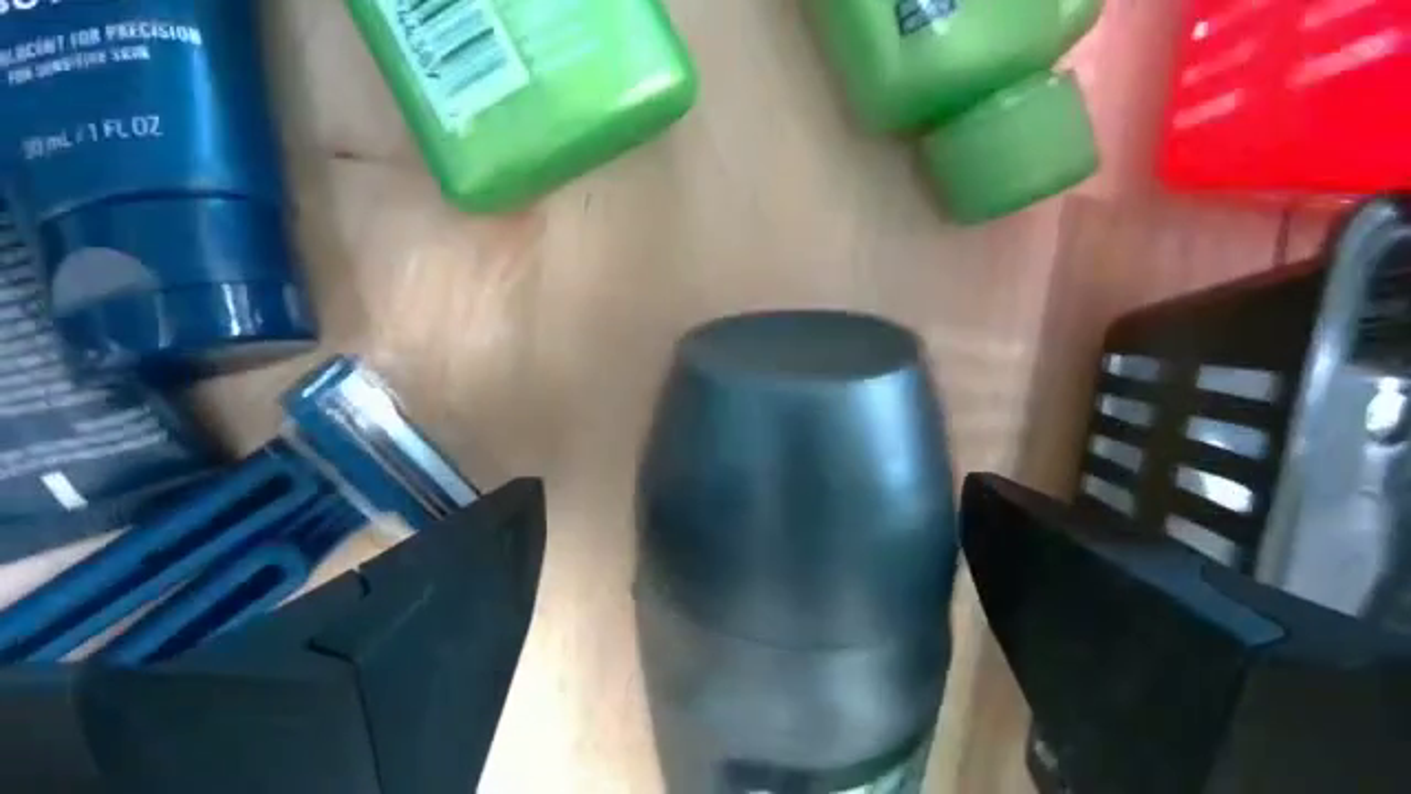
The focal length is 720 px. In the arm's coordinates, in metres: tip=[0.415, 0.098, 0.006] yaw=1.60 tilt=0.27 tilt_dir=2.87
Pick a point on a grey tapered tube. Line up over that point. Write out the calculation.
Grey tapered tube: at (796, 508)
Spot straight below the gripper: (773, 520)
Offset right in the picture ~ -0.003 m
Offset up in the picture ~ 0.009 m
Picture right, in the arm's axes = (cos(yaw), sin(yaw)) = (cos(1.60), sin(1.60)) = (-0.029, 1.000)
Picture up, in the arm's axes = (-sin(yaw), cos(yaw)) = (-1.000, -0.029)
Move = offset right * picture right + offset up * picture up = -0.003 * (-0.029, 1.000) + 0.009 * (-1.000, -0.029) = (-0.009, -0.003) m
New position = tip + move = (0.415, 0.098) + (-0.009, -0.003) = (0.406, 0.095) m
Distance to move = sqrt((-0.009)**2 + (-0.003)**2) = 0.009 m
Already lined up (within 0.02 m)? 0.009 < 0.02, so yes
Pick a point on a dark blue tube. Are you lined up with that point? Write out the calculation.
Dark blue tube: at (133, 199)
Spot straight below the gripper: (773, 520)
Offset right in the picture ~ -0.083 m
Offset up in the picture ~ 0.044 m
Picture right, in the arm's axes = (cos(yaw), sin(yaw)) = (cos(1.60), sin(1.60)) = (-0.029, 1.000)
Picture up, in the arm's axes = (-sin(yaw), cos(yaw)) = (-1.000, -0.029)
Move = offset right * picture right + offset up * picture up = -0.083 * (-0.029, 1.000) + 0.044 * (-1.000, -0.029) = (-0.042, -0.084) m
New position = tip + move = (0.415, 0.098) + (-0.042, -0.084) = (0.373, 0.014) m
Distance to move = sqrt((-0.042)**2 + (-0.084)**2) = 0.094 m
Lined up (within 0.02 m)? 0.094 >= 0.02, so no
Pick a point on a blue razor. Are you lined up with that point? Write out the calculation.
Blue razor: at (199, 550)
Spot straight below the gripper: (773, 520)
Offset right in the picture ~ -0.085 m
Offset up in the picture ~ -0.005 m
Picture right, in the arm's axes = (cos(yaw), sin(yaw)) = (cos(1.60), sin(1.60)) = (-0.029, 1.000)
Picture up, in the arm's axes = (-sin(yaw), cos(yaw)) = (-1.000, -0.029)
Move = offset right * picture right + offset up * picture up = -0.085 * (-0.029, 1.000) + (-0.005) * (-1.000, -0.029) = (0.007, -0.085) m
New position = tip + move = (0.415, 0.098) + (0.007, -0.085) = (0.422, 0.013) m
Distance to move = sqrt(0.007**2 + (-0.085)**2) = 0.085 m
Lined up (within 0.02 m)? 0.085 >= 0.02, so no
